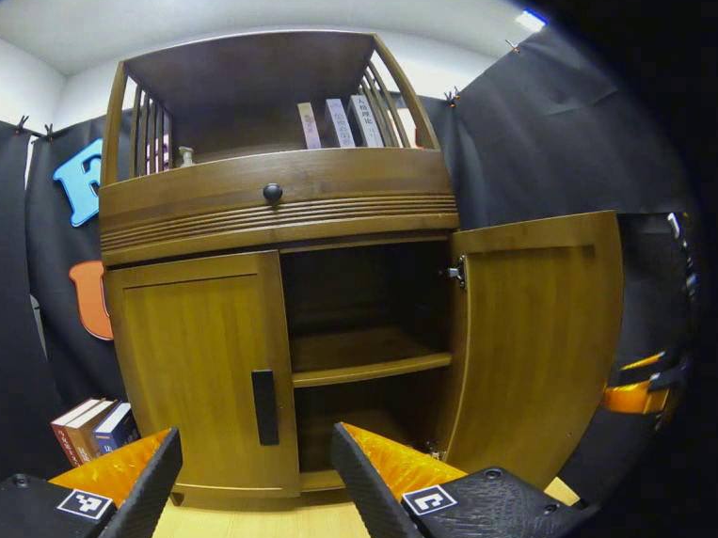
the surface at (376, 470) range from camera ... 9.5 cm
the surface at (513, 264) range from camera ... 34.2 cm
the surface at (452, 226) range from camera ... 44.8 cm
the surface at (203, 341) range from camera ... 35.9 cm
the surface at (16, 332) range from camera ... 41.6 cm
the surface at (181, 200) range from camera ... 35.6 cm
